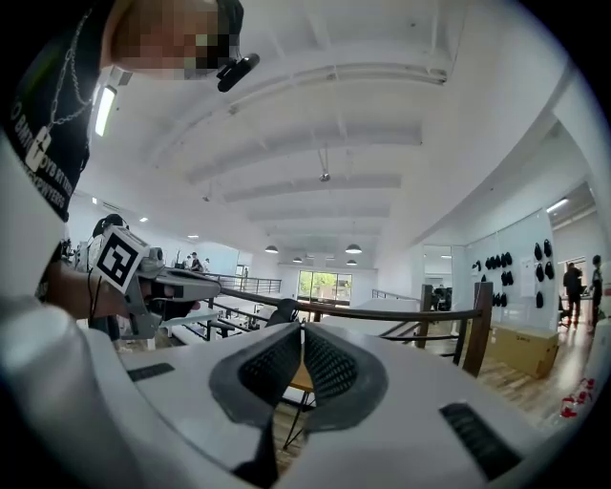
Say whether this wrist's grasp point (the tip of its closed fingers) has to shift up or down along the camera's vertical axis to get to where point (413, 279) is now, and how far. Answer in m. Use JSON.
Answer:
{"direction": "down", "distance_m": 0.689}

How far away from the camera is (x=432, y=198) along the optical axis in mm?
1685

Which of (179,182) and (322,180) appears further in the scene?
(179,182)

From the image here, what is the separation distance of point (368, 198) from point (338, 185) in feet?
3.64

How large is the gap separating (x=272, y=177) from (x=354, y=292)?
549.7cm

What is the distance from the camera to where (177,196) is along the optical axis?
371.1cm

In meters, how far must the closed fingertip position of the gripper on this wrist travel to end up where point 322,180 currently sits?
2.43

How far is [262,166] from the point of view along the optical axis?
3158 mm

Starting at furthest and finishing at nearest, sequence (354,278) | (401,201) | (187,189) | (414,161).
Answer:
(354,278), (187,189), (401,201), (414,161)

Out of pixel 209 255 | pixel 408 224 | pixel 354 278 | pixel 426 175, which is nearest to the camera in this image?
pixel 426 175

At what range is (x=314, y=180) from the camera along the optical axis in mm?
3594

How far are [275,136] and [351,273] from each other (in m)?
5.70

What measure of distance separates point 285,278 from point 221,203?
3.96 m

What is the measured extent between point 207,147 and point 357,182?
11.922 ft

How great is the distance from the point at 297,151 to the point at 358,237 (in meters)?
4.58

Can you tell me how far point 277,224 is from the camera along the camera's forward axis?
19.630 ft

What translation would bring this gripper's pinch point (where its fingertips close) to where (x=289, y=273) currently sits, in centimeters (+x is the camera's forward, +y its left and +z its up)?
(615.4, 68.1, -104.7)

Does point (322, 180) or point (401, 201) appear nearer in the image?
point (322, 180)

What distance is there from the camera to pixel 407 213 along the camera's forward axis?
9.135 feet

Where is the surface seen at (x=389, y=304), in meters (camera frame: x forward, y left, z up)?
(2.295, -1.526, -1.002)

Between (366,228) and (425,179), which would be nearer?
(425,179)

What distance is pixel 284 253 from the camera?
21.181 ft

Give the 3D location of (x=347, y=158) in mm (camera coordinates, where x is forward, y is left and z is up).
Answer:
(2689, -899, 1915)

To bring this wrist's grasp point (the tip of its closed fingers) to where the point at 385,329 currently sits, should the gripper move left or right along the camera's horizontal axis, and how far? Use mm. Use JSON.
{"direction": "right", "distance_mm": 1392}

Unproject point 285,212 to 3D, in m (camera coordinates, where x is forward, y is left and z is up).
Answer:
(5.269, 0.728, 1.352)

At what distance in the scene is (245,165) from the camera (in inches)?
109.61

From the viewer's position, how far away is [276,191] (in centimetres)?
398.6
